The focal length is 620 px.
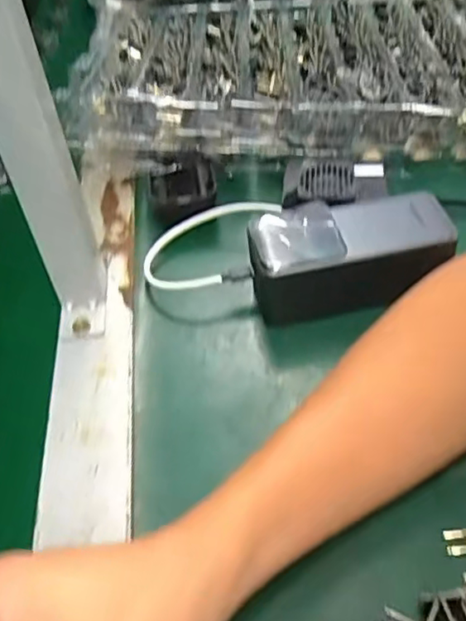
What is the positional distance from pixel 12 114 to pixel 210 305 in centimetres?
17.5

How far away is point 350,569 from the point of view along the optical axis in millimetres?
302

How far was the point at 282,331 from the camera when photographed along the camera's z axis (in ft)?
1.34

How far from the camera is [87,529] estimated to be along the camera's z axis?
0.33 meters

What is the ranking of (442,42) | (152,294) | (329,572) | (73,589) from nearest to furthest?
1. (73,589)
2. (329,572)
3. (152,294)
4. (442,42)

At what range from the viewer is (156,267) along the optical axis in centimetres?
47.7

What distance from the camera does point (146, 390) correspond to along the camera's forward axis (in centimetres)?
38.0

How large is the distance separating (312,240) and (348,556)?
188 millimetres

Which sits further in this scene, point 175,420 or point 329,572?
point 175,420

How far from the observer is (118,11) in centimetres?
77.3

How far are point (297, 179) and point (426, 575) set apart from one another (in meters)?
0.27

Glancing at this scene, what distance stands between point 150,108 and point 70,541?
32.0 centimetres

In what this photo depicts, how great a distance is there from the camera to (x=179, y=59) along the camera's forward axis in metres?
0.55

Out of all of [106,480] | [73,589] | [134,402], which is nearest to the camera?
[73,589]

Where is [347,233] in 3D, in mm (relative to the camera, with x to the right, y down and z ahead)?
(73, -49, 393)

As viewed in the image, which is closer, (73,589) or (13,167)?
(73,589)

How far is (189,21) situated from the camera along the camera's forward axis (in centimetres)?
64.1

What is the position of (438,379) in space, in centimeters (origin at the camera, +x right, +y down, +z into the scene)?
(10.1, 3.4, 30.1)

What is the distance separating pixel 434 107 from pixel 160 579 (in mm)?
404

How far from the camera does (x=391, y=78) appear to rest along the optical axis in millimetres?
512

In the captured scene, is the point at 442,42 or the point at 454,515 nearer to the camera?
the point at 454,515

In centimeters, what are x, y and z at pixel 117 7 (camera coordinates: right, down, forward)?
(-14.2, -37.7, 77.3)

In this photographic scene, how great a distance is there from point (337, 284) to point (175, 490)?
0.16 metres
